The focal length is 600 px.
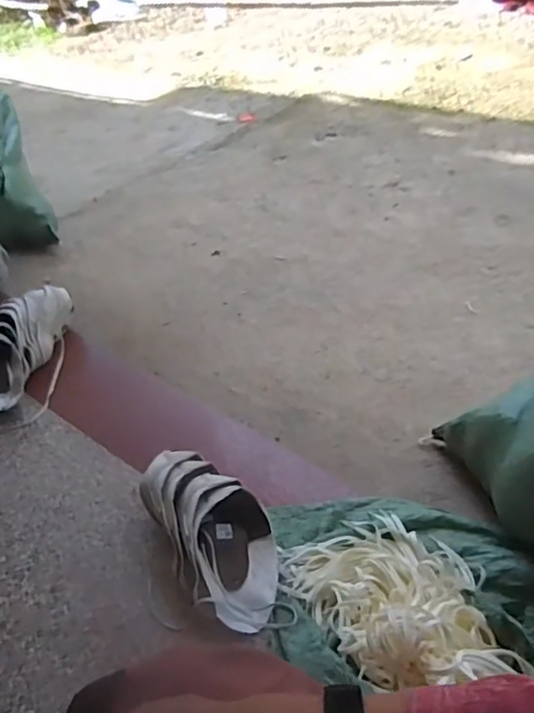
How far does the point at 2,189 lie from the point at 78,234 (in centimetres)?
26.8

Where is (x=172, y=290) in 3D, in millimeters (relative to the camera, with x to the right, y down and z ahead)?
(-269, -176, 1657)

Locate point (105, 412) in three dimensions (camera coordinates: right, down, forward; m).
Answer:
(-0.364, 0.126, 1.284)

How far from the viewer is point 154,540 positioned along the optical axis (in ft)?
3.250

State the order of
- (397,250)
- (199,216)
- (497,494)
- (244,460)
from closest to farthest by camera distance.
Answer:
(497,494) → (244,460) → (397,250) → (199,216)

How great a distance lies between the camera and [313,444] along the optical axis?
1.210 meters

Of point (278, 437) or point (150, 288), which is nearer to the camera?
point (278, 437)

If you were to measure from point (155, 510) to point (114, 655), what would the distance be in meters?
0.239

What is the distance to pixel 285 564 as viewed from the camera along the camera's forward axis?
0.953 m

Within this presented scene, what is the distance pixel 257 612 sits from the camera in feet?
2.963

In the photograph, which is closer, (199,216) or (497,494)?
(497,494)

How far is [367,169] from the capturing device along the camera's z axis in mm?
2389

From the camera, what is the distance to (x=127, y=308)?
1570mm

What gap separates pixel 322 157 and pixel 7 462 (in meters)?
1.803

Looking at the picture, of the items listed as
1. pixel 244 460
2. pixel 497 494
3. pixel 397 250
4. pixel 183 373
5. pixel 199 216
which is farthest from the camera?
pixel 199 216

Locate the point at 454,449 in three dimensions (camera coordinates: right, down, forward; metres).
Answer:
(0.336, 0.178, 1.149)

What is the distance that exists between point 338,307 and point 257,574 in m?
0.846

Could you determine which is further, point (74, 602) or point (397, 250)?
point (397, 250)

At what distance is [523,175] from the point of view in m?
2.247

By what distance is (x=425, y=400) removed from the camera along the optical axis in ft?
4.366

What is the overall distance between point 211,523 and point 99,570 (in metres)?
0.225

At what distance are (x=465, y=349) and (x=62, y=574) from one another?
3.428 ft

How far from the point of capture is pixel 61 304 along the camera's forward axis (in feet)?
4.761
